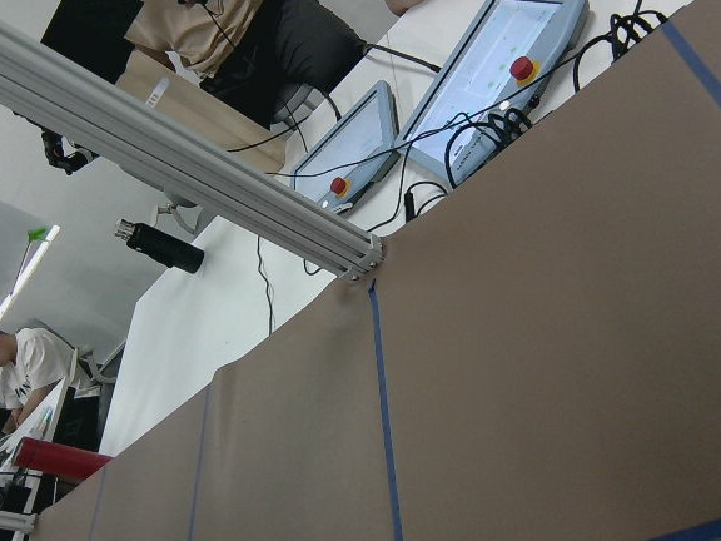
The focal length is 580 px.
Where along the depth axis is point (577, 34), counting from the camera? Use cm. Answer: 74.5 cm.
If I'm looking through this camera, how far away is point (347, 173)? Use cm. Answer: It's 103.7 cm away.
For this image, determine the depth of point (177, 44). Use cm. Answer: Roughly 163.9 cm from the viewpoint.
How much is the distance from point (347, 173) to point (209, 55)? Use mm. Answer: 843 mm
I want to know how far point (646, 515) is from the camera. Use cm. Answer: The camera is 36.8 cm from point (646, 515).
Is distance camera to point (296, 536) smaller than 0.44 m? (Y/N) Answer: N
